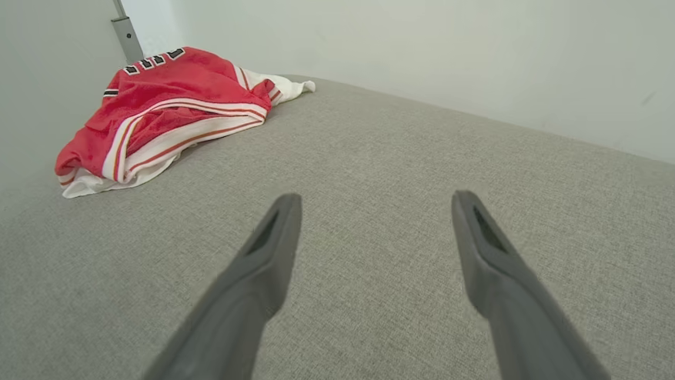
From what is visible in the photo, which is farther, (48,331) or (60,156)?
(60,156)

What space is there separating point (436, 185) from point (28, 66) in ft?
3.574

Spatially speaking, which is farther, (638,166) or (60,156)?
(60,156)

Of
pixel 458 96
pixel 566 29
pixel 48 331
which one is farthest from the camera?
pixel 458 96

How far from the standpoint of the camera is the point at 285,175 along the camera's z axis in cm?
33.7

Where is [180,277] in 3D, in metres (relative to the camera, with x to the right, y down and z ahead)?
(-0.105, 0.059, 0.267)

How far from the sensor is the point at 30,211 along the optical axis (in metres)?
0.377

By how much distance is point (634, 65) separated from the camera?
0.420 meters

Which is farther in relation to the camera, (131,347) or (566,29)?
(566,29)

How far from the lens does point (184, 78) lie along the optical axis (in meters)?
0.461

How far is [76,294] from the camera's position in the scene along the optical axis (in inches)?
11.08

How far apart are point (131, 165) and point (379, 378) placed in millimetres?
304

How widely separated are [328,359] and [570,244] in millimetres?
168

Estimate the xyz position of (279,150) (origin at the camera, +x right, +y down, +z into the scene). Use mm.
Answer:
(-56, -39, 378)

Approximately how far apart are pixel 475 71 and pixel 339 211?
16.24 inches

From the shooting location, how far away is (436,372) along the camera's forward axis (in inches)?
7.11

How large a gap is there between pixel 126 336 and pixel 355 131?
260mm

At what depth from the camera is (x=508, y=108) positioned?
0.561 meters

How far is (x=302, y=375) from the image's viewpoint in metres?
0.196

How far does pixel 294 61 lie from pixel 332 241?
67.2cm

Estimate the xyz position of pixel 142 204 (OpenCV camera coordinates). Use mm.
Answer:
(-167, 12, 345)

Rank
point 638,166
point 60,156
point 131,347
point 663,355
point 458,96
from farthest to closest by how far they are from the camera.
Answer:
point 458,96
point 60,156
point 638,166
point 131,347
point 663,355

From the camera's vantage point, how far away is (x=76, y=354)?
0.799ft
